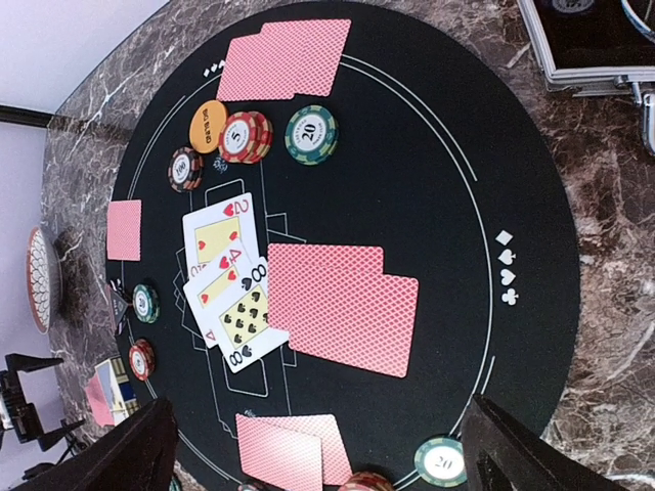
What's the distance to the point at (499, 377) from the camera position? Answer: Maybe 174 mm.
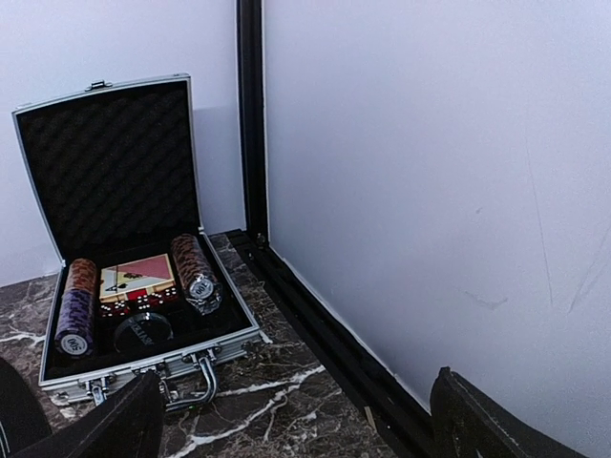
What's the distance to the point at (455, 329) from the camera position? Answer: Maybe 229 mm.
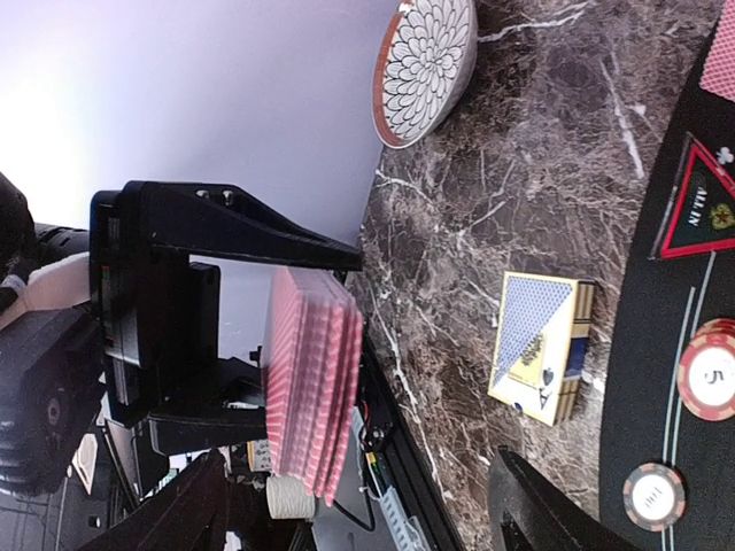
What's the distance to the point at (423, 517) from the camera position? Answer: Maybe 357 mm.
